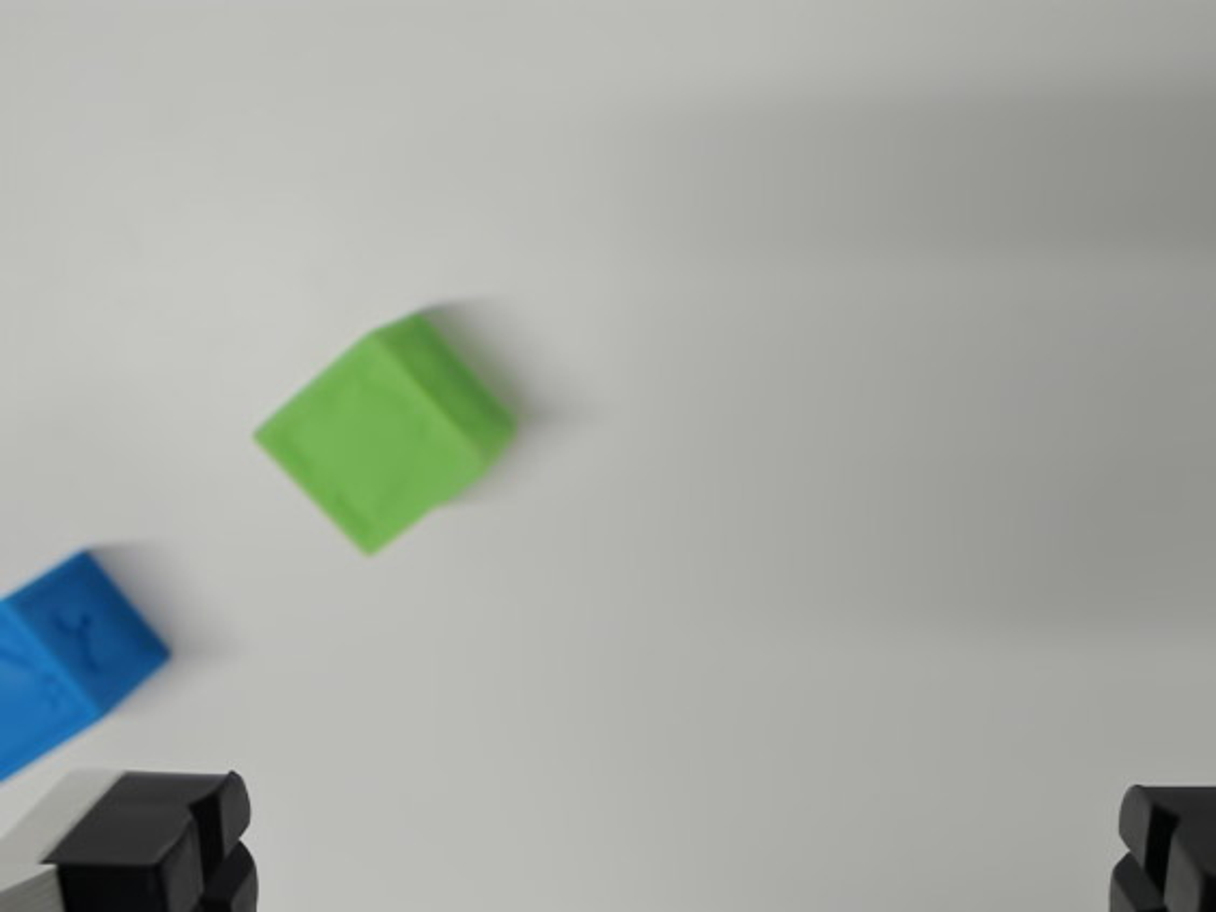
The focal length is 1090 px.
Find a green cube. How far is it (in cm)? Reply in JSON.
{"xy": [382, 432], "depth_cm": 35.5}
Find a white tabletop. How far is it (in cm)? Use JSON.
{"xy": [906, 432], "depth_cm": 40.2}
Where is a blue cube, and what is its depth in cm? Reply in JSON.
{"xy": [70, 654], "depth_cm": 38.7}
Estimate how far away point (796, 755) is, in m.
0.442
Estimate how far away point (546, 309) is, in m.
0.390
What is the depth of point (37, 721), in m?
0.387
